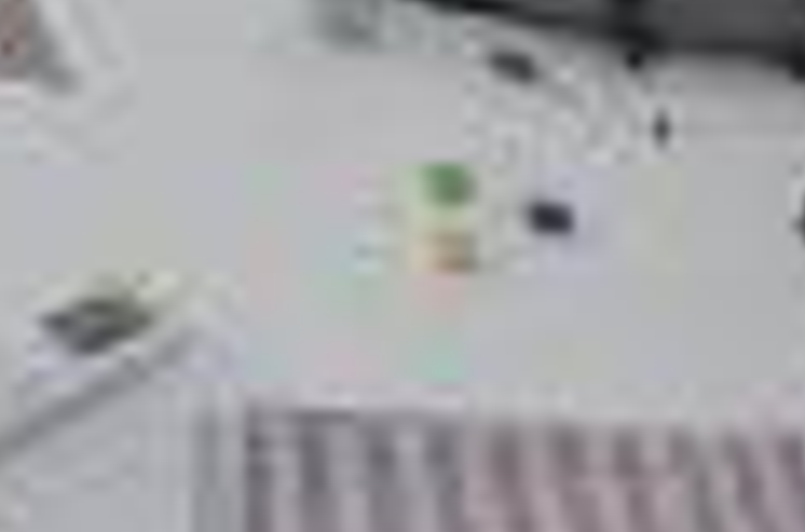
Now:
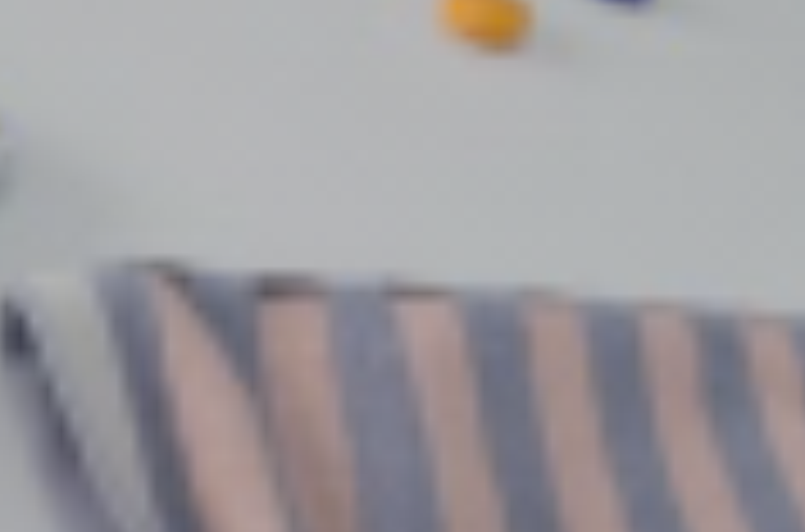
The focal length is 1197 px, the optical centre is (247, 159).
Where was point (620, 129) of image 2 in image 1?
[529, 318]
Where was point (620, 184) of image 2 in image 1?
[521, 351]
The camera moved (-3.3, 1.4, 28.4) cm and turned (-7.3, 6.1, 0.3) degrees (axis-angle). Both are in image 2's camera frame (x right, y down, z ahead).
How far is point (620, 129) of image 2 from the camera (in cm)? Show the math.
Same point in image 1: (529, 318)
Lens distortion: too large to triangulate
Depth by eye ~ 36.0 cm
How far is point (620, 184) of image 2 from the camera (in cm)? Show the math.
Same point in image 1: (521, 351)
Lens distortion: too large to triangulate
Depth by eye ~ 33.7 cm
